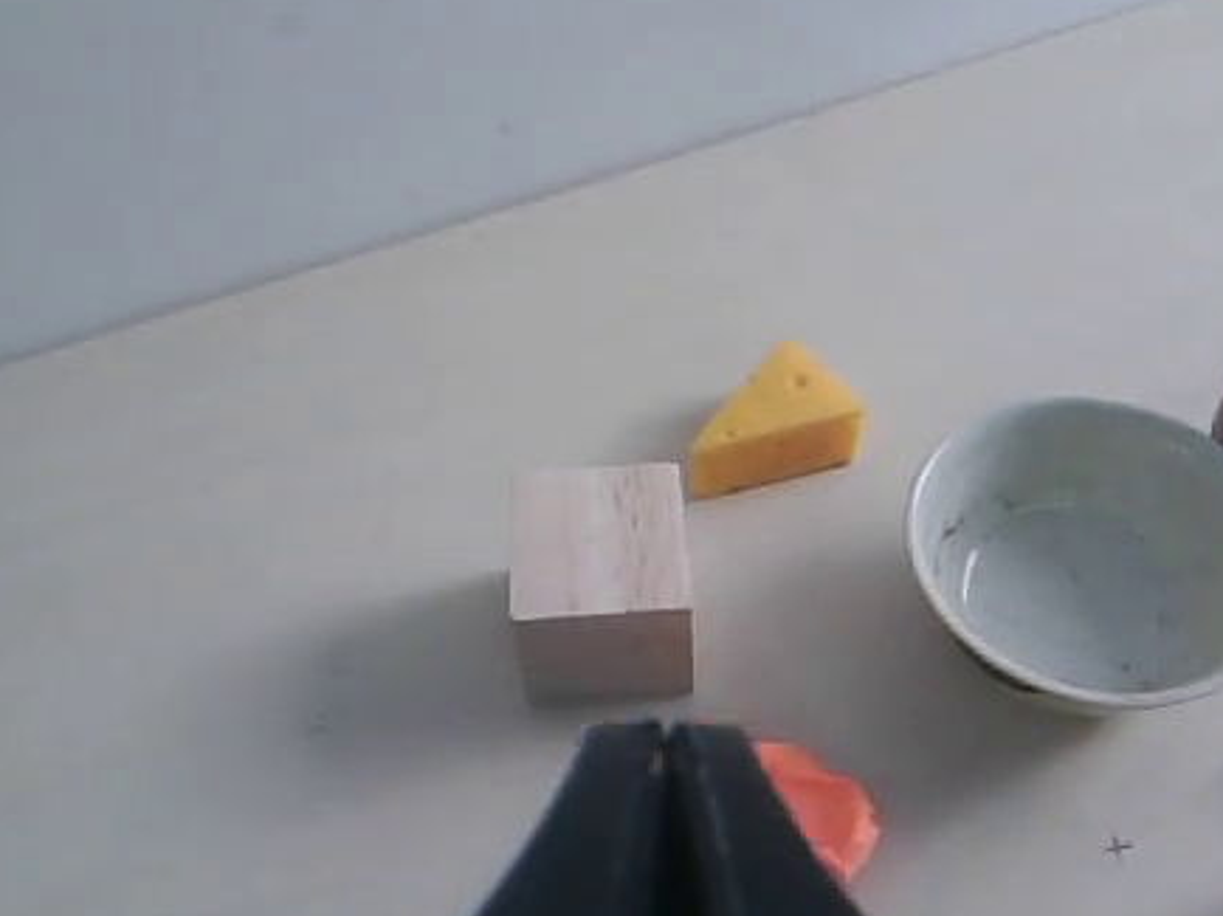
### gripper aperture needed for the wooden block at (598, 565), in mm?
60

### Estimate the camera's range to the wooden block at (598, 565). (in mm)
470

